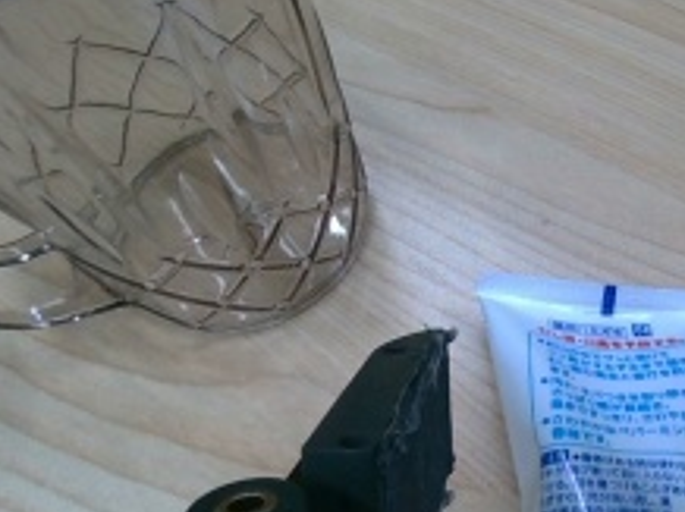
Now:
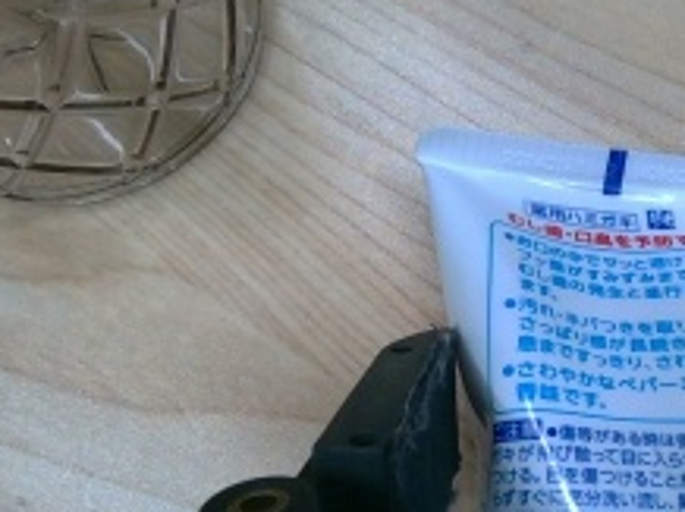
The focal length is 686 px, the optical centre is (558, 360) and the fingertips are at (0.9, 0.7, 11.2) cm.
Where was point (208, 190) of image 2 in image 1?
[328, 321]
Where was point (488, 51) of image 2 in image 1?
[518, 226]
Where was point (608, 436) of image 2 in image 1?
[613, 460]
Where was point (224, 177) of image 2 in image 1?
[339, 313]
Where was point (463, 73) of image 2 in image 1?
[502, 241]
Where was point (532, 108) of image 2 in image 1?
[550, 262]
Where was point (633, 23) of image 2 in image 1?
[616, 204]
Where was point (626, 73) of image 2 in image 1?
[614, 237]
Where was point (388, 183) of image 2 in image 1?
[452, 314]
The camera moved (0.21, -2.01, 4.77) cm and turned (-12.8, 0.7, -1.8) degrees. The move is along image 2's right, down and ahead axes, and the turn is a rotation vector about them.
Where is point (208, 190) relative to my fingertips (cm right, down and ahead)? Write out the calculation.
In image 1: (328, 321)
Lens distortion: small
Corrected for the turn = (328, 321) rotated by (12.8, -0.7, 1.8) degrees = (313, 154)
Disparity in x = 313 - 208 = 105 px
Pixels from centre = 313 - 558 = -245 px
Depth = (focal length * move right - pixels from centre * move ahead) / disparity = (686 * 0.21 - (-245) * 4.77) / 105 = (144.06 - (-1168.65)) / 105 = 1312.71 / 105 = 12.5 cm
Right of the camera = (x - centre x) * depth / focal length = (208 - 558) * 12.5 / 686 = -6.4 cm
Down from the camera = (y - centre y) * depth / focal length = (190 - 360) * 12.5 / 686 = -3.1 cm
From the fingertips = (right, down, depth) - fingertips = (-6.4, -3.1, 12.5) - (0.9, 0.7, 11.2) = (-7.3, -3.8, 1.3) cm
Is that point where the fingertips would close? no
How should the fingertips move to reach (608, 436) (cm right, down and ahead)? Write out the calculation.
In image 1: (613, 460)
Lens distortion: small
Corrected for the turn = (613, 460) rotated by (12.8, -0.7, 1.8) degrees = (603, 307)
Disparity in y = 307 - 436 = -129 px
Pixels from centre = 307 - 360 = -53 px
Depth = (focal length * move down - pixels from centre * move ahead) / disparity = (686 * (-2.01) - (-53) * 4.77) / (-129) = (-1378.86 - (-252.81)) / (-129) = -1126.05 / (-129) = 8.7 cm
Right of the camera = (x - centre x) * depth / focal length = (608 - 558) * 8.7 / 686 = 0.6 cm
Down from the camera = (y - centre y) * depth / focal length = (436 - 360) * 8.7 / 686 = 1.0 cm
From the fingertips = (right, down, depth) - fingertips = (0.6, 1.0, 8.7) - (0.9, 0.7, 11.2) = (-0.3, 0.3, -2.5) cm
Is that point where the fingertips would close? yes
